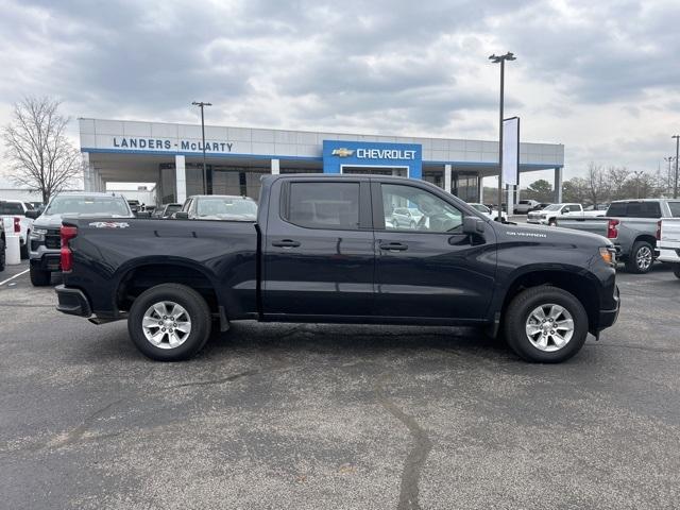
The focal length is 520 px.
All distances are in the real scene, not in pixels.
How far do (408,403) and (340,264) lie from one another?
5.00ft

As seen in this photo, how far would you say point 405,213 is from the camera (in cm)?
535

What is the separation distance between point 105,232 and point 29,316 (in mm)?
3314

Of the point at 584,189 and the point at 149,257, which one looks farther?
the point at 584,189

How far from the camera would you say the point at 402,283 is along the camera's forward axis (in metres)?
5.17

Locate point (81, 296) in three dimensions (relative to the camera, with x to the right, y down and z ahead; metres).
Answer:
(-2.60, 0.42, 5.28)

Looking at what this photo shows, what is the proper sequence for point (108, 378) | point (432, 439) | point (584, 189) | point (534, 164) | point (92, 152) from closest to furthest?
point (432, 439)
point (108, 378)
point (92, 152)
point (534, 164)
point (584, 189)

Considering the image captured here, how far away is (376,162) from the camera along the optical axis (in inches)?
1742

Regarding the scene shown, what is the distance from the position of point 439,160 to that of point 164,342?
45.3 metres

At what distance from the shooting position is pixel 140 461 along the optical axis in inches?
131

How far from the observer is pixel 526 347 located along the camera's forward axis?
5.24 m

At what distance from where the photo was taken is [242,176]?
5153 cm

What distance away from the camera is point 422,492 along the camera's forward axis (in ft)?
9.79

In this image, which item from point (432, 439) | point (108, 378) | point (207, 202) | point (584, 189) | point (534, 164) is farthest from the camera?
point (584, 189)

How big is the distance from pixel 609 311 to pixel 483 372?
4.74ft

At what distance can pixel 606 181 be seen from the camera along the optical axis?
63094mm

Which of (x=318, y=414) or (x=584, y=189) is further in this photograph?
(x=584, y=189)

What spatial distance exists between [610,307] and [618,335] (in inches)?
62.4

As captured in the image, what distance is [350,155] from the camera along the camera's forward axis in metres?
43.2

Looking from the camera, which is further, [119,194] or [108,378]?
[119,194]

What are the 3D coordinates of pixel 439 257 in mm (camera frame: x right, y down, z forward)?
(972, 26, 5137)

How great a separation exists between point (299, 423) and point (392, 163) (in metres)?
42.1

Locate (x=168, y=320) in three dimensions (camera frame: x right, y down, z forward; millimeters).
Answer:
(-1740, 662, 5320)
